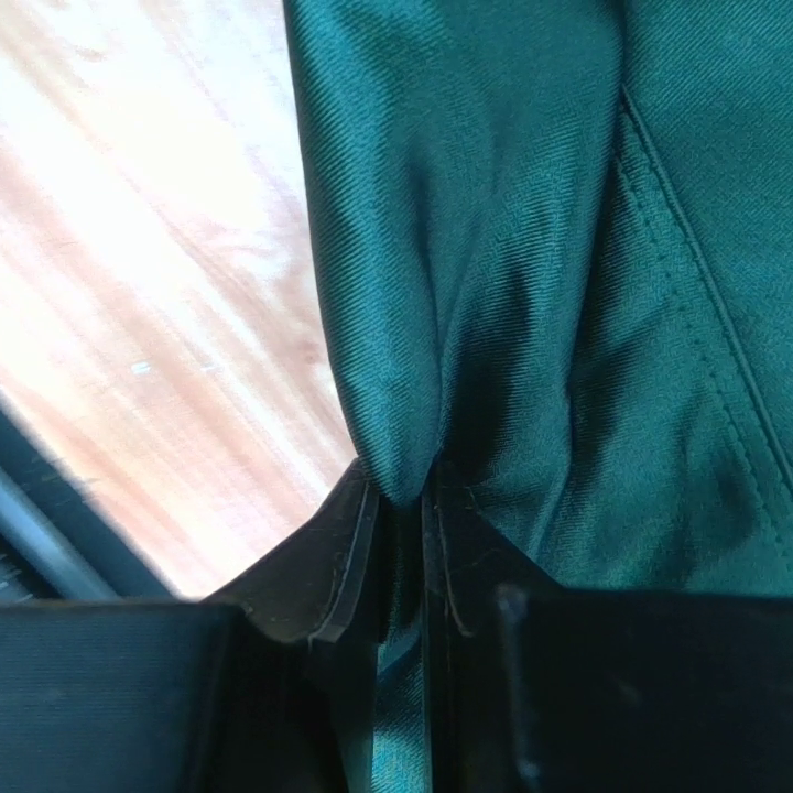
1. How far forward along the gripper's axis does the cloth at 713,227 sit relative to the gripper's fingertips?
Approx. 2.3 cm.
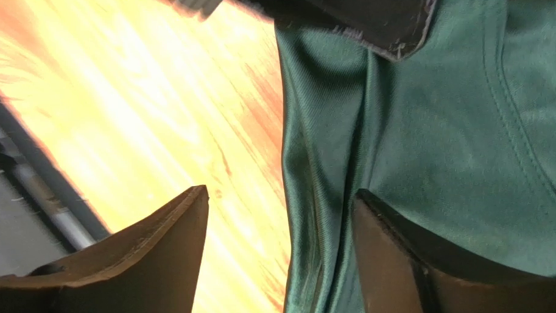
2. How far forward along the gripper's axis does the cloth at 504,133 sit relative to the gripper's fingertips?
Approx. 2.5 cm.
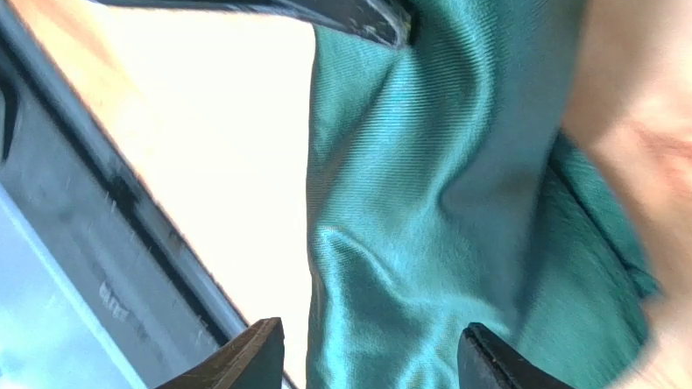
3. How far forward along the gripper's axis does the cloth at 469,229 sit relative to the gripper's fingertips?
Approx. 2.1 cm.
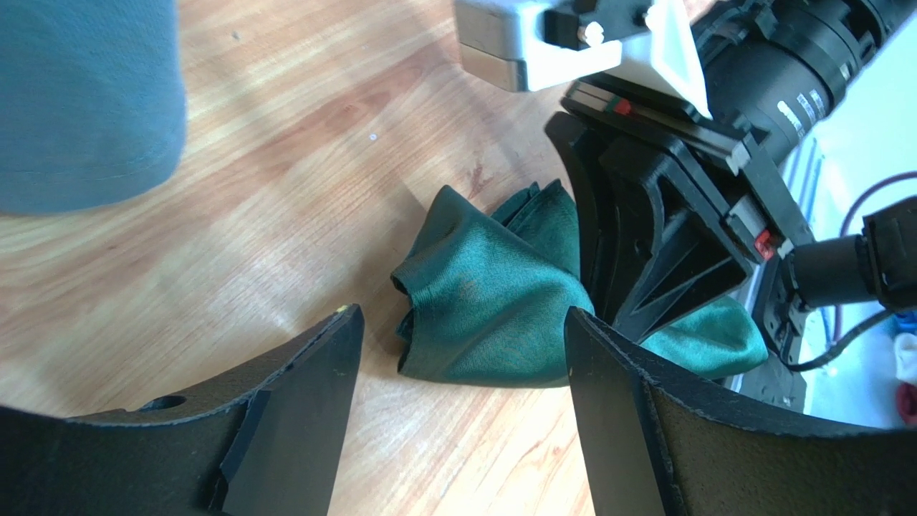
4. How far forward along the gripper's axis does the cloth at 485,276 sit relative to the gripper's fingertips?
Approx. 2.8 cm.
